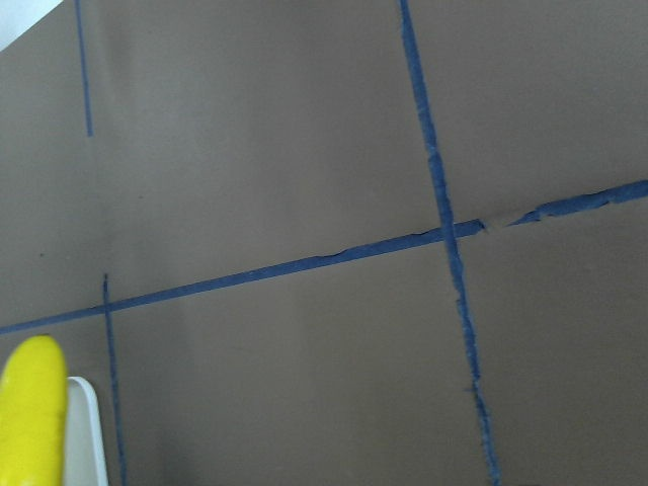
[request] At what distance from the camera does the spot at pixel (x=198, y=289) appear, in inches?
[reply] Approximately 18.2 inches
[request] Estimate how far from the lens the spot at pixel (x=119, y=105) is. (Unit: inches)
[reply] Approximately 21.0 inches
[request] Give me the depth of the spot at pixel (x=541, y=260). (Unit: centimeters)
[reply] Approximately 30.6 centimeters
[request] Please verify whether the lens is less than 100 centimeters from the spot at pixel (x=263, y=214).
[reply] Yes
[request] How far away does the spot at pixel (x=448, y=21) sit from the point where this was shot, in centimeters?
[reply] Approximately 34.1 centimeters
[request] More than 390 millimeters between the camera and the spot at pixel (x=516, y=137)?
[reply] No
